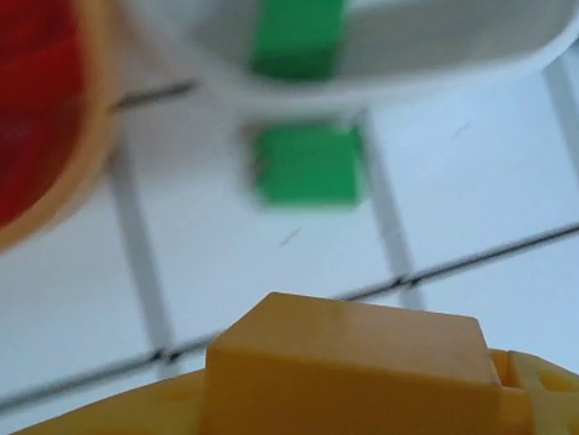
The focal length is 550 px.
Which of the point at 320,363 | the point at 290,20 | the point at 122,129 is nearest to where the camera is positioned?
the point at 320,363

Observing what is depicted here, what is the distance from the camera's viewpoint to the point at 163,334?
0.215m

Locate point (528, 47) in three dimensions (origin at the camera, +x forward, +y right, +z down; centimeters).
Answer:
(17.7, 8.1, -5.8)

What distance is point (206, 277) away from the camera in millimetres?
218

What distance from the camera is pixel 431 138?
234mm

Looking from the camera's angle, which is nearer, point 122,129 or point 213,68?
point 213,68

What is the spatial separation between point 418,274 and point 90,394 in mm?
134

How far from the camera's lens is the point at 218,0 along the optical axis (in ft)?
0.740

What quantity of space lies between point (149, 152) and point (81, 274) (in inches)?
2.06

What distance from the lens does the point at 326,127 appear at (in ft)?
0.701

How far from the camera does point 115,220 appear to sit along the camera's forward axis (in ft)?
0.709

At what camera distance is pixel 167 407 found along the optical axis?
79 mm

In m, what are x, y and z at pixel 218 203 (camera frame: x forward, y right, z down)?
(0.221, -0.028, -0.006)

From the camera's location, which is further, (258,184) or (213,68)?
(258,184)

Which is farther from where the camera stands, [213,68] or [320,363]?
[213,68]

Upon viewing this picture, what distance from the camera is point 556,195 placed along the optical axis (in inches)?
9.41

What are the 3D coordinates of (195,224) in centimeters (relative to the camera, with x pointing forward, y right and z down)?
(21.9, -3.7, 0.3)

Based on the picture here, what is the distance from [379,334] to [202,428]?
0.028m

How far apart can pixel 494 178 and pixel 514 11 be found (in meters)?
0.071

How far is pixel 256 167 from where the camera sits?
224mm

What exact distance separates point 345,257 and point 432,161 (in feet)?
0.187

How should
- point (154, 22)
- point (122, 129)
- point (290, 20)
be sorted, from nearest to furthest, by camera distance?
point (154, 22)
point (290, 20)
point (122, 129)

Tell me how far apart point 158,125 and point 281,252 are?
0.228 feet
